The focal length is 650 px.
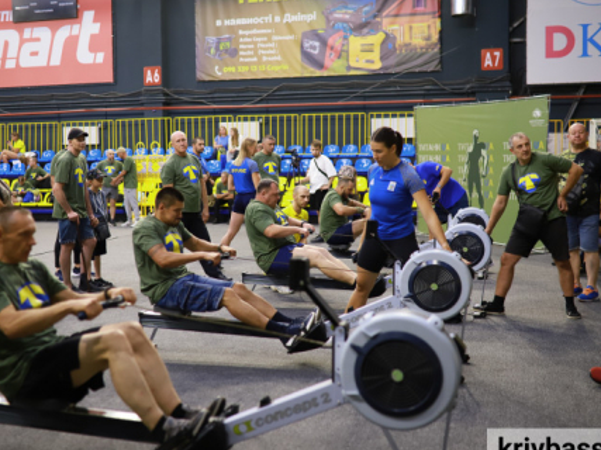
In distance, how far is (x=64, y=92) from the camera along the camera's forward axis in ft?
49.8

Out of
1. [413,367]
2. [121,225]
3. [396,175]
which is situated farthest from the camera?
[121,225]

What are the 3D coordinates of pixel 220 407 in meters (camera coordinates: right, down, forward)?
(-0.32, 0.72, 2.58)

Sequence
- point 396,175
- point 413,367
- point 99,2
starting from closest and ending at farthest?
point 413,367
point 396,175
point 99,2

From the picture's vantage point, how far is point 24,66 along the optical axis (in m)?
15.2

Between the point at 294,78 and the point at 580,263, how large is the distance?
8.76 metres

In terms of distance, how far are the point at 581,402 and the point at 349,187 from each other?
378 cm

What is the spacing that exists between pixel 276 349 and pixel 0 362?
209 cm

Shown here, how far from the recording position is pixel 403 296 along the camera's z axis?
3.91 m

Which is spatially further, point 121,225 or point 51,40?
point 51,40

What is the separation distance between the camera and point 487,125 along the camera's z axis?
890cm

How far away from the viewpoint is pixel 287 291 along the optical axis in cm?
618

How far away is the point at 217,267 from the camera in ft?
20.9

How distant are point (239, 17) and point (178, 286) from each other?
442 inches

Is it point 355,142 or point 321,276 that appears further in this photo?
point 355,142

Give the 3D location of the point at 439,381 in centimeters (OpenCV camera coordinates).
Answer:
(48, 54, 225)

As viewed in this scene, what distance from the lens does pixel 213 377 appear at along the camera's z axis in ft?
12.3

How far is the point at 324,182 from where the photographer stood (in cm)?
1046

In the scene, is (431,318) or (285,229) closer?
(431,318)

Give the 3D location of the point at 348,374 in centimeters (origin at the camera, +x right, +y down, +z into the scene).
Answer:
(17, 54, 234)

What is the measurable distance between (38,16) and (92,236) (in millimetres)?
11162

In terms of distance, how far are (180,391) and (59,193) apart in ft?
9.52

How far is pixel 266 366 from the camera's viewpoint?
396cm
